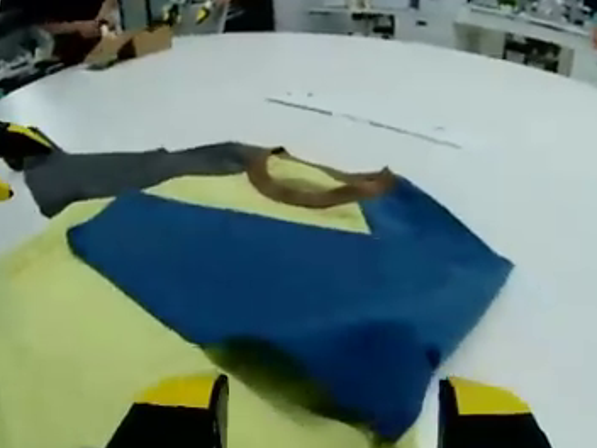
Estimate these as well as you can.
Operator: Does the surface at <499, 9> appear deeper in the image than the blue sleeve near <273, 277>?
Robot: Yes
Operator: How far back from the lens is the grey sleeve near <129, 170>?
Robot: 353 millimeters
Operator: What distance is the surface at <262, 117> from the camera at?
Robot: 444 millimeters
Operator: How far away does the surface at <185, 11> sit from the point where this was shot?
Robot: 1397 millimeters
